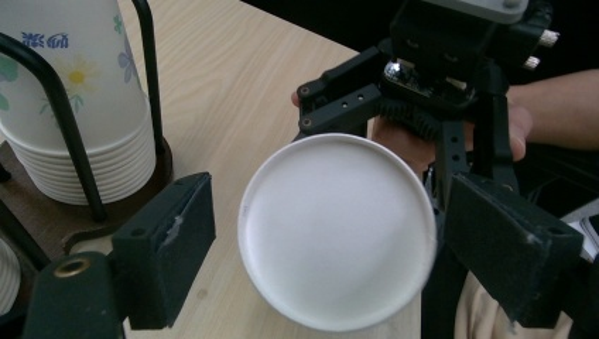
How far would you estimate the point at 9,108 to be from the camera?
138mm

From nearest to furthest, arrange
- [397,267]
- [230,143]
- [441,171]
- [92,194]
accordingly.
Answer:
[397,267] → [441,171] → [92,194] → [230,143]

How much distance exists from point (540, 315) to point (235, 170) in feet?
0.735

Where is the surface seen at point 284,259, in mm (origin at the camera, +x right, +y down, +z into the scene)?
(-4, 25, 86)

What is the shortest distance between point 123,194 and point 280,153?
0.158m

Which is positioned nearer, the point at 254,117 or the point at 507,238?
the point at 507,238

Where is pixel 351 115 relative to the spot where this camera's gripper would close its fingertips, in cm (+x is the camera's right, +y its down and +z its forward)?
(1.9, -3.8, 5.7)

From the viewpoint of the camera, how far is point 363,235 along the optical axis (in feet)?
0.280

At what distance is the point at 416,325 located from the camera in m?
0.222

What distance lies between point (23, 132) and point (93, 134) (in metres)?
0.029

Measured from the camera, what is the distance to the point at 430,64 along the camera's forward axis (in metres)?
0.158

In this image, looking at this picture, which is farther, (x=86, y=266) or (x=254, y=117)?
(x=254, y=117)

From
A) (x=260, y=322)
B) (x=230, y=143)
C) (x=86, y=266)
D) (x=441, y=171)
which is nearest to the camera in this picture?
(x=86, y=266)

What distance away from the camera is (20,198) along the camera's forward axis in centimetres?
18.5

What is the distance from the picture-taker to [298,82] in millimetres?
369

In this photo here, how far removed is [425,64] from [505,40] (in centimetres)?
3.6

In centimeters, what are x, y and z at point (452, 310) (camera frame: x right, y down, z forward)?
(15.3, 14.0, 30.4)

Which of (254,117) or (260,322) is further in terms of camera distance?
(254,117)

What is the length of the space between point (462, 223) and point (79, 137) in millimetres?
158

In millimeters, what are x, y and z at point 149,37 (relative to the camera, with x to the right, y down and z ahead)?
(-82, -72, 165)

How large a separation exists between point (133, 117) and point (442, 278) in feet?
1.066

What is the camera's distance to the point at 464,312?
0.297m

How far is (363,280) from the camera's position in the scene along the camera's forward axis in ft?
0.273

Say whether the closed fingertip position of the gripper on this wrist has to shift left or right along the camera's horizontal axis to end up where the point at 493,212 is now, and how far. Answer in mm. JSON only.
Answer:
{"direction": "right", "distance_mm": 37}

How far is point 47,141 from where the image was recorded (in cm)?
15.0

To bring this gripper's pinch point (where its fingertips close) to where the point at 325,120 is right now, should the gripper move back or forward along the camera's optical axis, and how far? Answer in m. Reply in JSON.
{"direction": "forward", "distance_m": 0.056}

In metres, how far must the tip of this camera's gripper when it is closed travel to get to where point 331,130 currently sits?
0.067
